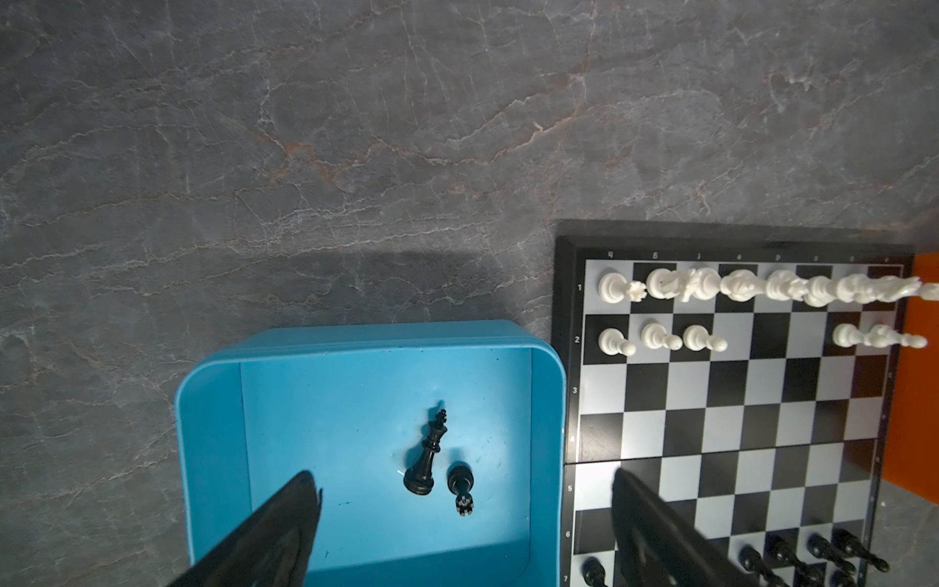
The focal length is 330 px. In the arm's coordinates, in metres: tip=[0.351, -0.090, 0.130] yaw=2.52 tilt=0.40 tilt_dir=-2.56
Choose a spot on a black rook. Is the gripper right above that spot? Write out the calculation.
Black rook: pixel (461, 485)
Going straight down, the gripper lands at: (434, 364)
Offset right in the picture ≈ 0.016 m
Offset up in the picture ≈ -0.074 m
Picture right, in the arm's axes = (cos(yaw), sin(yaw)) = (cos(2.52), sin(2.52)) = (-0.813, 0.582)
Picture up, in the arm's axes = (-sin(yaw), cos(yaw)) = (-0.582, -0.813)
Move = offset right * picture right + offset up * picture up = 0.016 * (-0.813, 0.582) + (-0.074) * (-0.582, -0.813) = (0.030, 0.069) m
New position = tip + move = (0.351, -0.090) + (0.030, 0.069) = (0.381, -0.021) m
Distance to move = sqrt(0.030^2 + 0.069^2) = 0.075 m
Lined up (within 0.02 m)? 0.075 >= 0.02, so no
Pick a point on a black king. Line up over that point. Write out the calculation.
Black king: pixel (429, 458)
Going straight down, the gripper lands at: (434, 364)
Offset right in the picture ≈ -0.005 m
Offset up in the picture ≈ -0.054 m
Picture right, in the arm's axes = (cos(yaw), sin(yaw)) = (cos(2.52), sin(2.52)) = (-0.813, 0.582)
Picture up, in the arm's axes = (-sin(yaw), cos(yaw)) = (-0.582, -0.813)
Move = offset right * picture right + offset up * picture up = -0.005 * (-0.813, 0.582) + (-0.054) * (-0.582, -0.813) = (0.035, 0.041) m
New position = tip + move = (0.351, -0.090) + (0.035, 0.041) = (0.386, -0.049) m
Distance to move = sqrt(0.035^2 + 0.041^2) = 0.054 m
Lined up before moving (within 0.02 m)? 0.054 >= 0.02, so no
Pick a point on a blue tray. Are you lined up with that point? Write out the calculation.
Blue tray: pixel (213, 432)
Going straight down, the gripper lands at: (434, 364)
Offset right in the picture ≈ -0.116 m
Offset up in the picture ≈ -0.019 m
Picture right, in the arm's axes = (cos(yaw), sin(yaw)) = (cos(2.52), sin(2.52)) = (-0.813, 0.582)
Picture up, in the arm's axes = (-sin(yaw), cos(yaw)) = (-0.582, -0.813)
Move = offset right * picture right + offset up * picture up = -0.116 * (-0.813, 0.582) + (-0.019) * (-0.582, -0.813) = (0.105, -0.052) m
New position = tip + move = (0.351, -0.090) + (0.105, -0.052) = (0.456, -0.142) m
Distance to move = sqrt(0.105^2 + (-0.052)^2) = 0.117 m
Lined up (within 0.02 m)? 0.117 >= 0.02, so no
